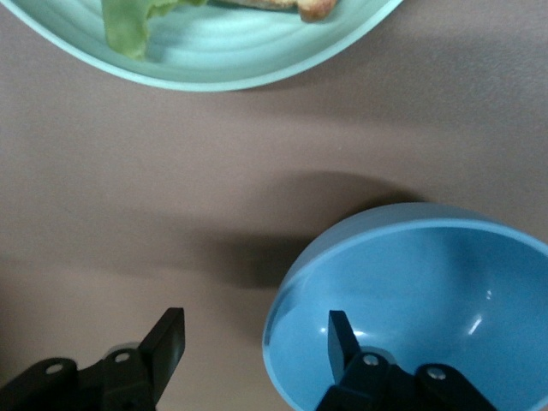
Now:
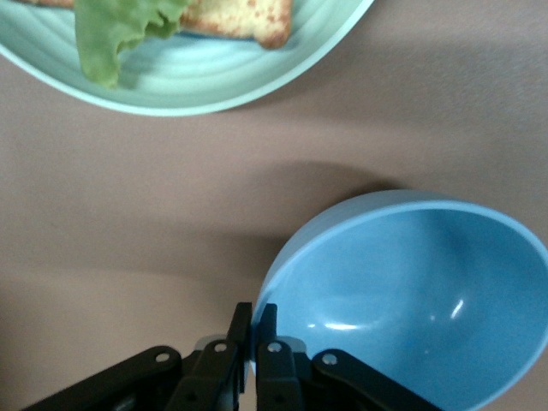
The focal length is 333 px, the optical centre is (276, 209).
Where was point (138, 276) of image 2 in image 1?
[153, 266]
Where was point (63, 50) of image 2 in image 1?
[86, 17]
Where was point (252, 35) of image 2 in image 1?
[295, 3]
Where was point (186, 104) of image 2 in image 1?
[217, 79]
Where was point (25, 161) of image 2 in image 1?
[39, 140]
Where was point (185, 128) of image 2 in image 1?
[211, 108]
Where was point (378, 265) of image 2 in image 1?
[409, 260]
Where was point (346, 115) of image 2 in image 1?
[385, 98]
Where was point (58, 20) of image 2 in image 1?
out of view
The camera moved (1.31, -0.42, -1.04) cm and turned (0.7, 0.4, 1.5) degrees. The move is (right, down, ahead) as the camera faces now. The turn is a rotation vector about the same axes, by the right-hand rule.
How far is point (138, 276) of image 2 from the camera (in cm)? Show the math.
Match in image 1: (153, 266)
Lens distortion: small
With the camera's turn undone = (153, 266) rotated by (-0.7, -0.4, -1.5) degrees = (152, 274)
Disparity in x = 152 - 138 = 14 px
Pixels from centre = 152 - 276 = -124 px
Depth = (focal length * move right - pixels from centre * move ahead) / disparity = (333 * 1.31 - (-124) * (-1.04)) / 14 = (436.23 - 128.96) / 14 = 307.27 / 14 = 21.9 cm
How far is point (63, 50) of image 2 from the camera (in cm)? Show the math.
Match in image 1: (86, 17)
Lens distortion: small
With the camera's turn undone = (86, 17) rotated by (-0.7, -0.4, -1.5) degrees = (79, 27)
Disparity in y = 27 - 50 = -23 px
Pixels from centre = 27 - 209 = -182 px
Depth = (focal length * move down - pixels from centre * move ahead) / disparity = (333 * (-0.42) - (-182) * (-1.04)) / (-23) = (-139.86 - 189.28) / (-23) = -329.14 / (-23) = 14.3 cm
